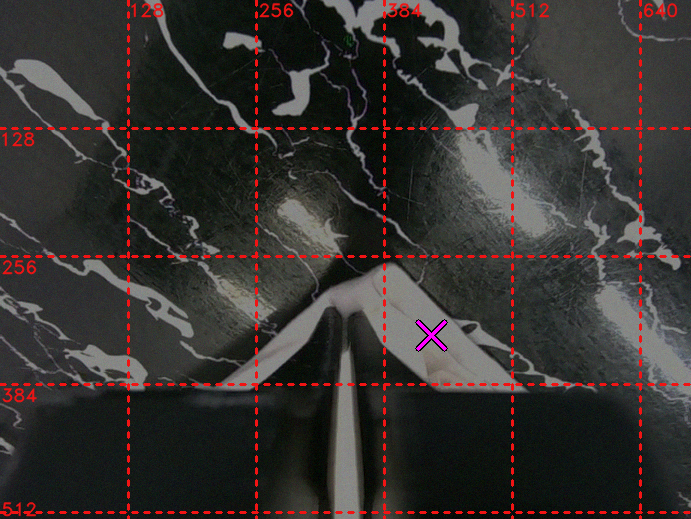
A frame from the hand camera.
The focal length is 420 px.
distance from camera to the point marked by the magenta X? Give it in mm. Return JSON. {"value_mm": 166}
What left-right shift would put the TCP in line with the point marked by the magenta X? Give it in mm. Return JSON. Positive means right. {"right_mm": 34}
